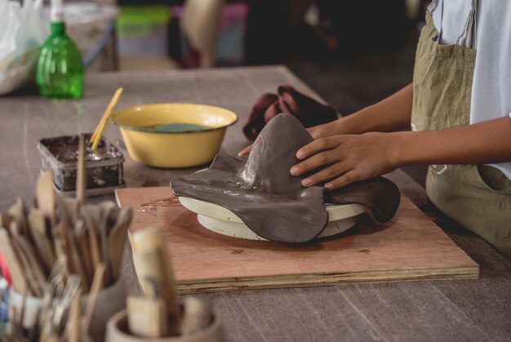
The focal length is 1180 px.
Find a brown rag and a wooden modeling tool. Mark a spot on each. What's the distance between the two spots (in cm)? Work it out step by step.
Brown rag: pixel (289, 106), depth: about 223.2 cm
Wooden modeling tool: pixel (162, 259), depth: about 131.3 cm
Offset in the image plane: about 27.8 cm
Depth offset = 223.2 - 131.3 = 91.9 cm
Total distance = sqrt(offset in the image plane^2 + depth offset^2) = sqrt(27.8^2 + 91.9^2) = 96.0 cm
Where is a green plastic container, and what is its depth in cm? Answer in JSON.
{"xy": [59, 66], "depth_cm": 264.1}
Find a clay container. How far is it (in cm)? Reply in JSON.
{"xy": [95, 165], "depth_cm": 202.9}
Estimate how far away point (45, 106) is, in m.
2.616
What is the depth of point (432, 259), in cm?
177.1
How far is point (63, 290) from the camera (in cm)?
138.2
